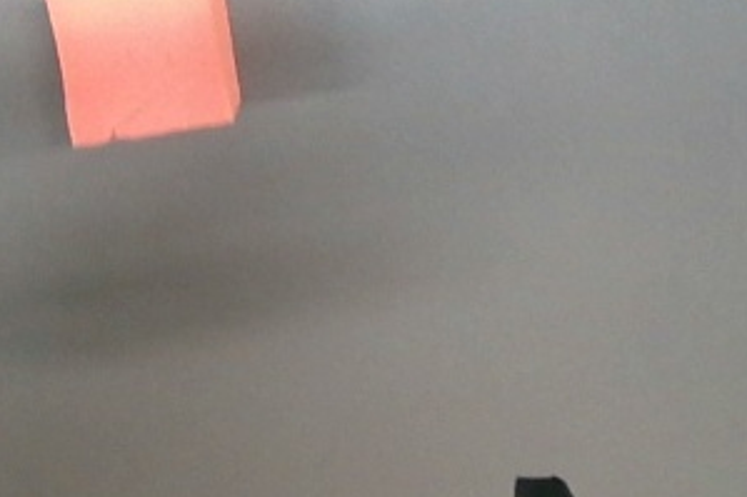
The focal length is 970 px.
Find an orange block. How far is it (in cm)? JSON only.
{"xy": [143, 41], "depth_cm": 36.8}
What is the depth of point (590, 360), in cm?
44.7
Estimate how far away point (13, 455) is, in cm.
45.0
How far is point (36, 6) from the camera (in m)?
0.415
